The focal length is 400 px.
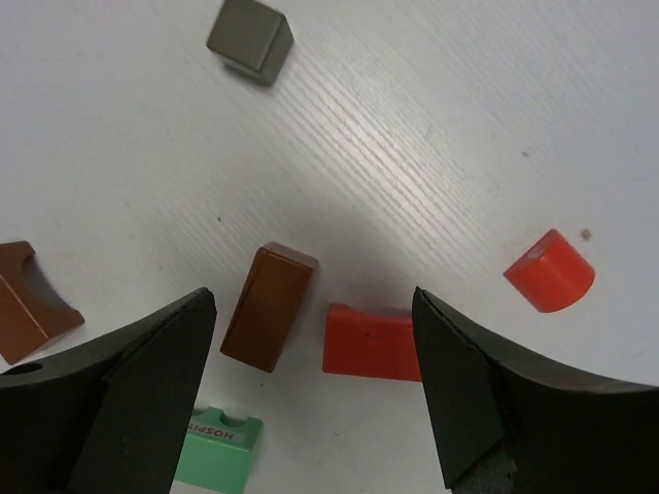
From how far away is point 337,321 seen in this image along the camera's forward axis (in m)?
0.20

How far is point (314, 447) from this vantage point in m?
0.24

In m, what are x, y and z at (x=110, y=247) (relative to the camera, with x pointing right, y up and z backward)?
(-0.127, 0.003, -0.232)

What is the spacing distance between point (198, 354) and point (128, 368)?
0.05 meters

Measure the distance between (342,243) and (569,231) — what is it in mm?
124

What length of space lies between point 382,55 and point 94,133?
0.540 ft

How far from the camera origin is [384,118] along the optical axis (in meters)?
0.21

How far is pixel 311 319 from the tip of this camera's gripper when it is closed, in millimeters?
85

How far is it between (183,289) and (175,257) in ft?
0.06

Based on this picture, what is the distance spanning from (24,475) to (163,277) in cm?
18.1

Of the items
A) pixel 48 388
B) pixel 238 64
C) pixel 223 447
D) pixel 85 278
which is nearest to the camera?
pixel 48 388

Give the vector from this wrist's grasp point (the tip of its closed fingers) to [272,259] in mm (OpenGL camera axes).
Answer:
(-22, 13, -48)

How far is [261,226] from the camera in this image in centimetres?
22.6

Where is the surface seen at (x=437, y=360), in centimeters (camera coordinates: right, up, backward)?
(3.1, -3.1, -11.5)

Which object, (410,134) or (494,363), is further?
(410,134)

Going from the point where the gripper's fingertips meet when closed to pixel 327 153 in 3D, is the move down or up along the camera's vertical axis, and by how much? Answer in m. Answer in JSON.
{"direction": "up", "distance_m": 0.070}

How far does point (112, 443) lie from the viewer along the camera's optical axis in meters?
0.08

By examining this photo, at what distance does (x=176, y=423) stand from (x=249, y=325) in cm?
9.1

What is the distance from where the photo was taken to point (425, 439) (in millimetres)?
238

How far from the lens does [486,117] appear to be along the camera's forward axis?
0.695 feet

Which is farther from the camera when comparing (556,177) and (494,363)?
(556,177)

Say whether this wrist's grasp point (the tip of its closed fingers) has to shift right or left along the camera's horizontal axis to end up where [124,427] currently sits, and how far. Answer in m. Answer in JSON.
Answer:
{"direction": "left", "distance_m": 0.037}

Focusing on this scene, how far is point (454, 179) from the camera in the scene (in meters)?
0.22

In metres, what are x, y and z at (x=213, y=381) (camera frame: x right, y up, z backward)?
(-0.069, -0.077, -0.240)

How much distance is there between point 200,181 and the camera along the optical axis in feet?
0.74

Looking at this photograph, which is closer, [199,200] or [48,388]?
[48,388]

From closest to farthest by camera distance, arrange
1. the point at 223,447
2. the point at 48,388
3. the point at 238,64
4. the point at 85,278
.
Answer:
the point at 48,388 < the point at 238,64 < the point at 223,447 < the point at 85,278
